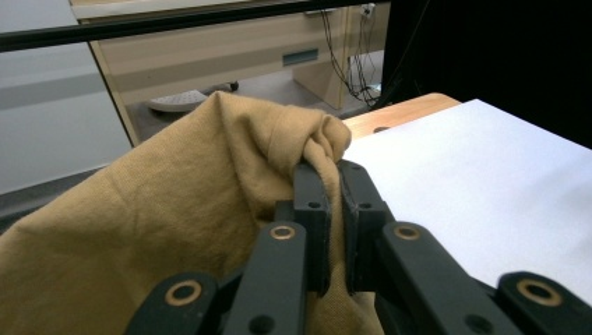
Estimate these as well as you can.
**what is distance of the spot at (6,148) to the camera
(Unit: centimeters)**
approx. 115.3cm

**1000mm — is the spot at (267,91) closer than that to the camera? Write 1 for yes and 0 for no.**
0

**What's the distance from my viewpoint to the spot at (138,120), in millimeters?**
approx. 1798mm

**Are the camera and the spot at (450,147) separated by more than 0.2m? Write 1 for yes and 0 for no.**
1

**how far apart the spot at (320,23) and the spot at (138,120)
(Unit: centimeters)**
approx. 118.3cm

